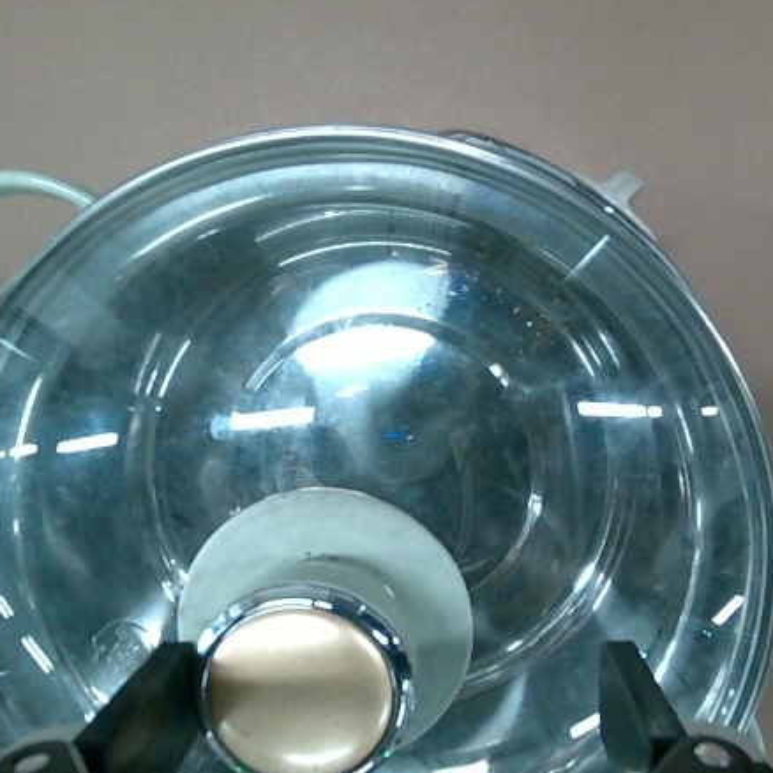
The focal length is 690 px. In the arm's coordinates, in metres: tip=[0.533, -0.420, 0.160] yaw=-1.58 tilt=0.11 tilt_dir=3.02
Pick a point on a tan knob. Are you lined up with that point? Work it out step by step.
Tan knob: pixel (300, 690)
Going straight down, the gripper lands at: (400, 656)
Error right in the picture ≈ -0.017 m
Error up in the picture ≈ 0.011 m (measured in the arm's xy plane; from this camera angle, the point appears below the landing spot)
Picture right, in the arm's axes = (cos(yaw), sin(yaw)) = (cos(-1.58), sin(-1.58)) = (-0.009, -1.000)
Picture up, in the arm's axes = (-sin(yaw), cos(yaw)) = (1.000, -0.009)
Move = error right * picture right + error up * picture up = -0.017 * (-0.009, -1.000) + 0.011 * (1.000, -0.009) = (0.011, 0.017) m
New position = tip + move = (0.533, -0.420) + (0.011, 0.017) = (0.544, -0.403) m
Length of the move = sqrt(0.011^2 + 0.017^2) = 0.02025 m
Lined up (within 0.02 m)? 0.02025 >= 0.02, so no
